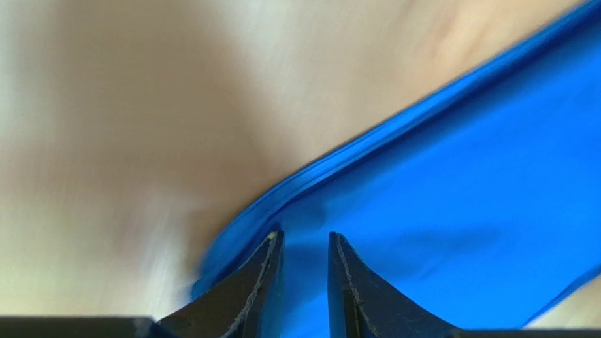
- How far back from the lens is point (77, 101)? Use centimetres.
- Roughly 10.1 centimetres
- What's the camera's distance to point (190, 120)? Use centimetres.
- Roughly 11.5 centimetres
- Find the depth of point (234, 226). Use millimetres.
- Roughly 143 millimetres
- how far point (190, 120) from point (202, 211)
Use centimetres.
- Roughly 3.3 centimetres
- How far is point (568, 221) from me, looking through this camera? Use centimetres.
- Roughly 23.8 centimetres
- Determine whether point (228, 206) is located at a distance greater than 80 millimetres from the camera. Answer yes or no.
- Yes
